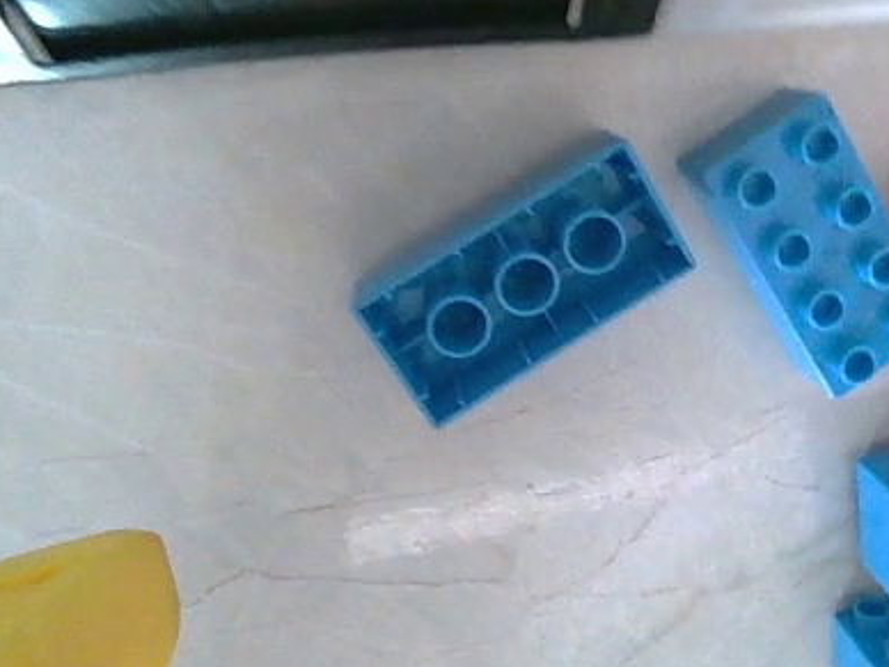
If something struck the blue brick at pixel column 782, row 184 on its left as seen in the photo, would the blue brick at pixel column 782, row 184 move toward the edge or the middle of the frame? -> The edge.
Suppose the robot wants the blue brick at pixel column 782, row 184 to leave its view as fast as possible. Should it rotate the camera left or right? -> Left.
